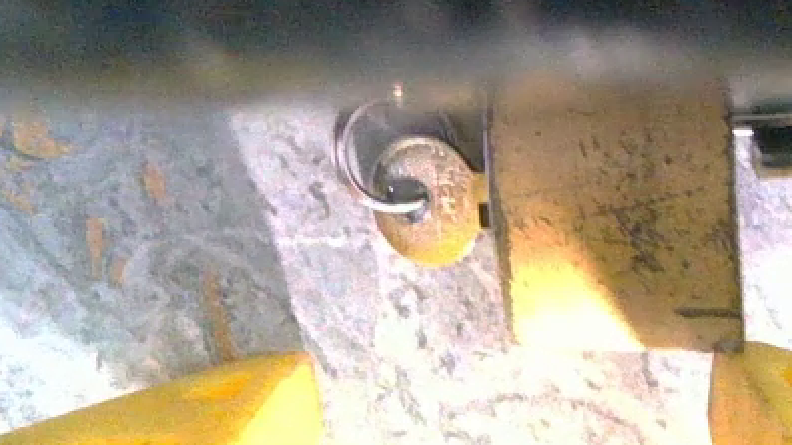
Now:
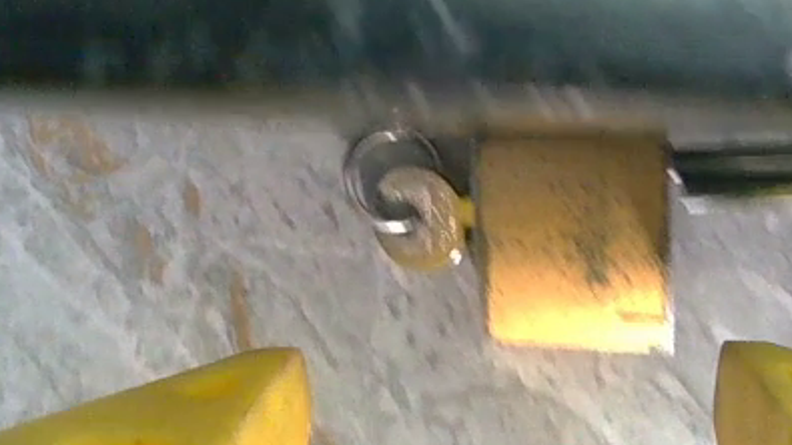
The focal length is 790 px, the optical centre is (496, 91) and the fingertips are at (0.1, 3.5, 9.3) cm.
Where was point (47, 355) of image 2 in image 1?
out of view
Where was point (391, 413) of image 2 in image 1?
[403, 428]
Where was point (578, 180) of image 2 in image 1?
[617, 138]
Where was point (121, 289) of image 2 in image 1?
[73, 294]
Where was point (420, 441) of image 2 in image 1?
out of view
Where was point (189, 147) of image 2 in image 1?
[145, 124]
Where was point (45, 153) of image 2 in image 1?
out of view
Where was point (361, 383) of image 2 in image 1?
[366, 395]
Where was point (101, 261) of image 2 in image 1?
[47, 262]
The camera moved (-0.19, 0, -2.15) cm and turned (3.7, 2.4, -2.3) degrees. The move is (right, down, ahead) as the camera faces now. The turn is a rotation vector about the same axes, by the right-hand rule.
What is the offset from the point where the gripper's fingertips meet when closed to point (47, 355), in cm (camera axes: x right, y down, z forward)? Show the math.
In image 1: out of view, so can't triangulate
Estimated depth ≈ 10.6 cm
Right of the camera = (x − centre x) × depth ÷ focal length = (47 − 496) × 10.6 ÷ 790 = -6.0 cm
Down from the camera = (y − centre y) × depth ÷ focal length = (355 − 91) × 10.6 ÷ 790 = 3.5 cm
From the fingertips = (right, down, depth) − fingertips = (-6.0, 3.5, 10.6) − (0.1, 3.5, 9.3) = (-6.1, 0.0, 1.3) cm
Would the fingertips close on that exact spot? no
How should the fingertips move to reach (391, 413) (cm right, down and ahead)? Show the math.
In image 1: (403, 428)
Lens distortion: small
Corrected for the turn = (403, 428) rotated by (-3.7, -2.4, 2.3) degrees = (351, 488)
Disparity in y = 488 − 413 = 75 px
Pixels from centre = 488 − 91 = 397 px
Depth = (focal length × move down − pixels from centre × move ahead) ÷ disparity = (790 × 0 − 397 × (-2.15)) ÷ 75 = (0 − (-853.55)) ÷ 75 = 853.55 ÷ 75 = 11.4 cm
Right of the camera = (x − centre x) × depth ÷ focal length = (391 − 496) × 11.4 ÷ 790 = -1.5 cm
Down from the camera = (y − centre y) × depth ÷ focal length = (413 − 91) × 11.4 ÷ 790 = 4.6 cm
From the fingertips = (right, down, depth) − fingertips = (-1.5, 4.6, 11.4) − (0.1, 3.5, 9.3) = (-1.6, 1.1, 2.1) cm
Would the fingertips close on that exact spot? no
